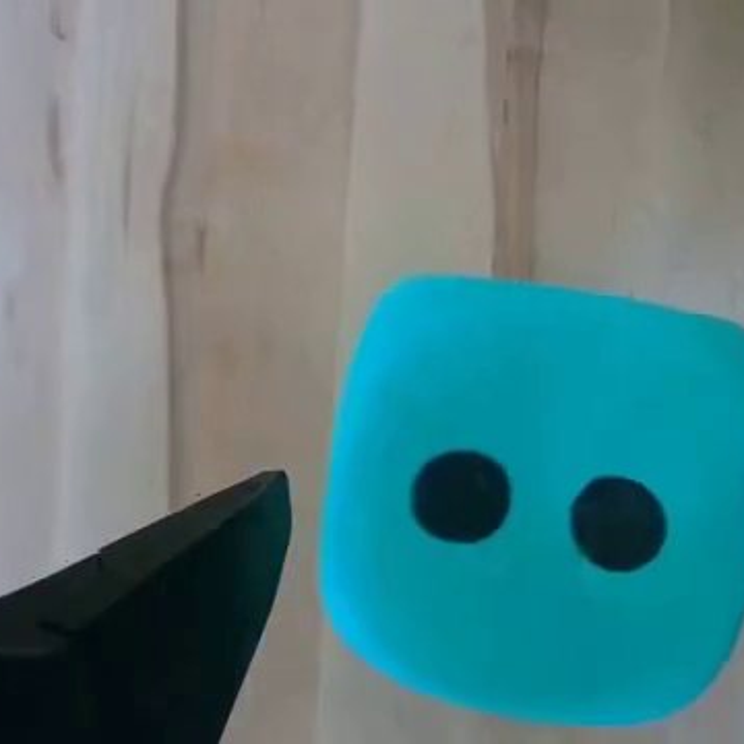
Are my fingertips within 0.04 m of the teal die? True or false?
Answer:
True.
